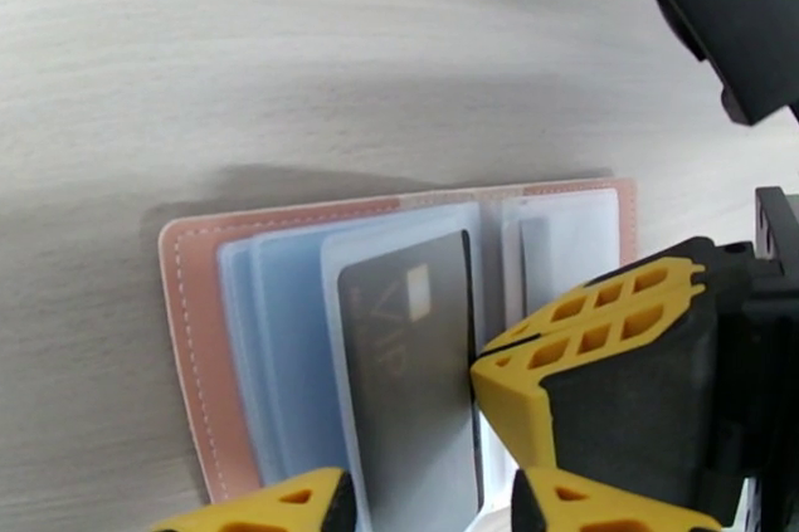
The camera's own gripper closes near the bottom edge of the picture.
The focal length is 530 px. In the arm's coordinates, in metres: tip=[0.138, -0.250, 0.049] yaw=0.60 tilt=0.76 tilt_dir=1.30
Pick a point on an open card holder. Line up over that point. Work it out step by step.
Open card holder: at (195, 372)
Where the gripper would land: (363, 458)
Error right in the image: about -0.032 m
Error up in the image: about 0.019 m
Image right, in the arm's axes = (cos(yaw), sin(yaw)) = (cos(0.60), sin(0.60)) = (0.825, 0.565)
Image up, in the arm's axes = (-sin(yaw), cos(yaw)) = (-0.565, 0.825)
Move = error right * image right + error up * image up = -0.032 * (0.825, 0.565) + 0.019 * (-0.565, 0.825) = (-0.037, -0.002) m
Goal = tip + move = (0.138, -0.250) + (-0.037, -0.002) = (0.101, -0.252) m
Distance to move = sqrt((-0.037)^2 + (-0.002)^2) = 0.037 m
Lined up to begin with (within 0.02 m)? 0.037 >= 0.02, so no
